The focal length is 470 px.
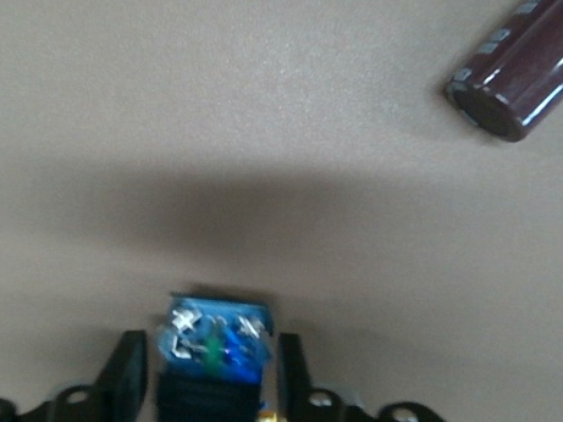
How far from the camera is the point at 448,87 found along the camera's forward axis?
161 mm

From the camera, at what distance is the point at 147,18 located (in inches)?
6.44

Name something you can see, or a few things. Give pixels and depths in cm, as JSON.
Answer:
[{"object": "button", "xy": [213, 356], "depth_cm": 15.8}]

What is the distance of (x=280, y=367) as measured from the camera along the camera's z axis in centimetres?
14.5

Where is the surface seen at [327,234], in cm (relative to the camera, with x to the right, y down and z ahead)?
(1.7, 0.8, 17.5)

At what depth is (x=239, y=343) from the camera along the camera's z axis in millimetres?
160

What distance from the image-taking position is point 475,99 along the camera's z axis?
150 millimetres

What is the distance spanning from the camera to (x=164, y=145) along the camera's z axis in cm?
17.0

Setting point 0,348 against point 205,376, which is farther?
point 0,348

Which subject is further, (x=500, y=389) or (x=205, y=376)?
(x=500, y=389)

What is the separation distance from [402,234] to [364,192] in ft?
0.068

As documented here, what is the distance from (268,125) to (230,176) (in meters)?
0.023

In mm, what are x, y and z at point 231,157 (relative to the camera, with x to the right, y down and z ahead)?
(-18, -19, 171)

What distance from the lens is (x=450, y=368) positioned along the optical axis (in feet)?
0.599

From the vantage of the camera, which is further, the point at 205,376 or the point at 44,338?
the point at 44,338

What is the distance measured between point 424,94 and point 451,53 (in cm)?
1.7

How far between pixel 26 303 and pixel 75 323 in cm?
2.1

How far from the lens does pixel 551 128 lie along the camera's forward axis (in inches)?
6.72
